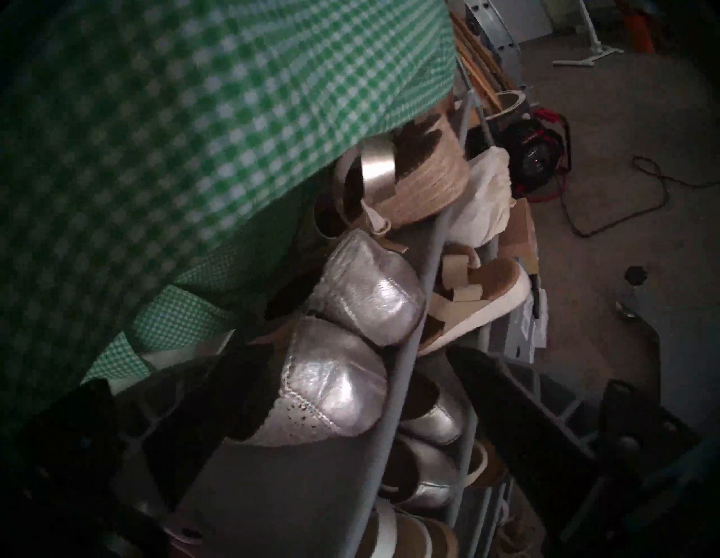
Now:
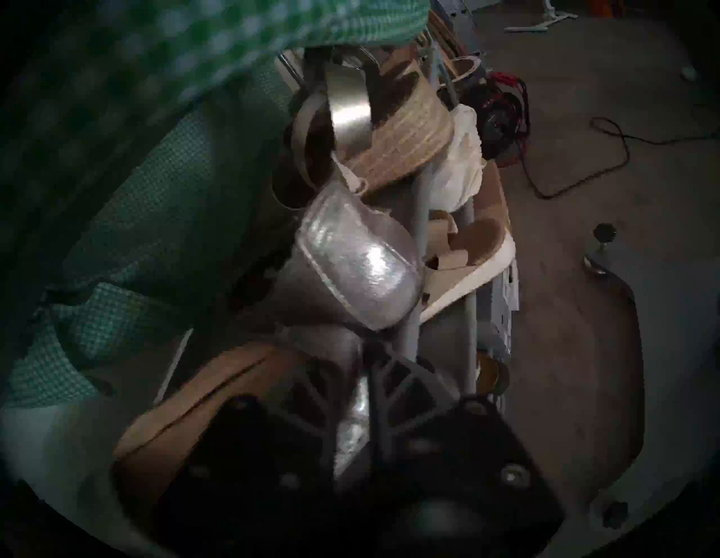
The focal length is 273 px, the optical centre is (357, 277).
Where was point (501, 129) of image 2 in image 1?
[541, 164]
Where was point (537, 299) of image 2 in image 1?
[564, 337]
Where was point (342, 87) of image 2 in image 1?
[373, 148]
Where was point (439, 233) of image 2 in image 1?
[459, 267]
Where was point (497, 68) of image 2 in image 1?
[542, 102]
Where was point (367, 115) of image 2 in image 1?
[391, 171]
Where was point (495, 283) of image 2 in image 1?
[512, 318]
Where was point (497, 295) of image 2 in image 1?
[515, 329]
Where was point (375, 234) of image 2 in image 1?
[383, 271]
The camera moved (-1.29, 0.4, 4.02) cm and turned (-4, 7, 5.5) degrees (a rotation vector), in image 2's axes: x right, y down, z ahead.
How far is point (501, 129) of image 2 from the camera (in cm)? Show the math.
Match in image 1: (541, 164)
Lens distortion: too large to triangulate
Depth by eye ~ 110.1 cm
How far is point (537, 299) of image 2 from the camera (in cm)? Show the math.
Match in image 1: (564, 337)
Lens distortion: too large to triangulate
Depth by eye ~ 78.5 cm
